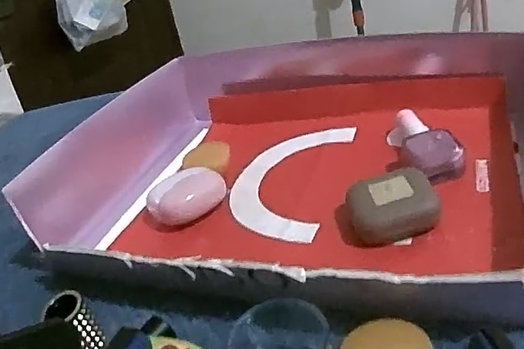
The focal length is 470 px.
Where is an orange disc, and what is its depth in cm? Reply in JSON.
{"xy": [206, 156], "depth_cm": 34.6}
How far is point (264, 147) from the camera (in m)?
0.372
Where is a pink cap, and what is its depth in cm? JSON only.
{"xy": [410, 124], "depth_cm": 32.2}
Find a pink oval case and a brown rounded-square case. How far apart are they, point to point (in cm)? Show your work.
Pink oval case: pixel (187, 195), depth ≈ 29.1 cm
Brown rounded-square case: pixel (392, 205), depth ≈ 24.7 cm
Difference in the image plane ≈ 12.2 cm
Depth difference = 29.1 - 24.7 = 4.4 cm
Total distance = √(difference in the image plane² + depth difference²) = √(12.2² + 4.4²) = 13.0 cm
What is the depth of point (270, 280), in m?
0.201
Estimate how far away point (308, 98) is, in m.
0.385
